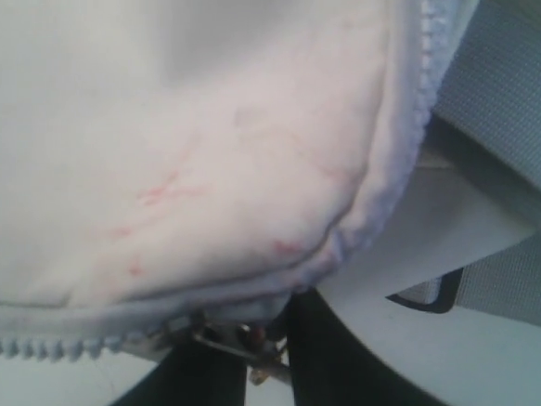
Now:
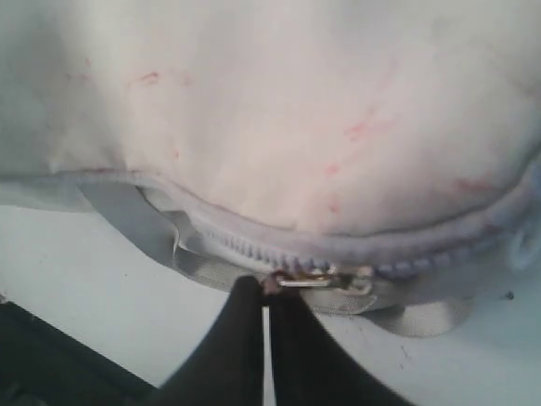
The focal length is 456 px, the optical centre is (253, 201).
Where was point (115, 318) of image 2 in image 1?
out of view
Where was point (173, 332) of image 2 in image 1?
out of view
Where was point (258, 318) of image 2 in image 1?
on the gripper
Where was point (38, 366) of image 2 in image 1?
out of view
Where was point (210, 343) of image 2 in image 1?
on the gripper
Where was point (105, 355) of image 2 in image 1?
out of view
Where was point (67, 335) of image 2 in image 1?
out of view
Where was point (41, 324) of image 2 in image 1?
out of view
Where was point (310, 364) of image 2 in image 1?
on the gripper
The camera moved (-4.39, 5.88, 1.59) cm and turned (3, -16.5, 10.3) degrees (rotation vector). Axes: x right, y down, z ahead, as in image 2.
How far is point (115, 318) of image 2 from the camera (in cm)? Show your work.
Same point in image 1: out of view, so can't triangulate
Depth ≈ 38.8 cm
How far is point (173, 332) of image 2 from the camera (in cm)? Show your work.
Same point in image 1: out of view, so can't triangulate
Depth ≈ 35.1 cm
